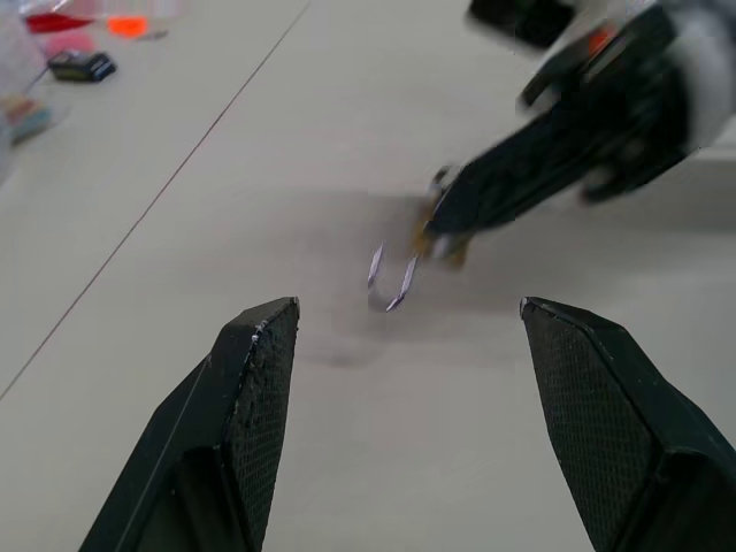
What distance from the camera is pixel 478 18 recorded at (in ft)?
0.594

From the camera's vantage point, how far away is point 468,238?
0.158 metres

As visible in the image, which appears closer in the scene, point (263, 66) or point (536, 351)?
point (536, 351)

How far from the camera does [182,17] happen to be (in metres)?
0.432

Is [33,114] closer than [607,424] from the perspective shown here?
No

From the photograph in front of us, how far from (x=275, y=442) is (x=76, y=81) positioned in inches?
15.37

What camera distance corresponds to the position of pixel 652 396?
0.063 meters

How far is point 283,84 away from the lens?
334 mm

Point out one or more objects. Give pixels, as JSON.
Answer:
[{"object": "thin silvery shackle", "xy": [391, 283]}]

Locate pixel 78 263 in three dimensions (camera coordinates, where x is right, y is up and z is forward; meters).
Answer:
(-0.145, 0.007, 0.227)

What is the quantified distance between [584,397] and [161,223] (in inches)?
8.92

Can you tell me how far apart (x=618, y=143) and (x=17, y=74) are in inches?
15.16

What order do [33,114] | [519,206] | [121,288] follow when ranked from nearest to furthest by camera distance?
[519,206]
[121,288]
[33,114]

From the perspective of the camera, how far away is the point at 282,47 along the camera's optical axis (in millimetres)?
378

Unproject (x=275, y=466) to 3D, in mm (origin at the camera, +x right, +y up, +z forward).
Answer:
(-16, -33, 78)

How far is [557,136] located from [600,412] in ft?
0.346

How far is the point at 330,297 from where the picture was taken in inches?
7.73

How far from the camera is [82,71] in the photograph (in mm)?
343
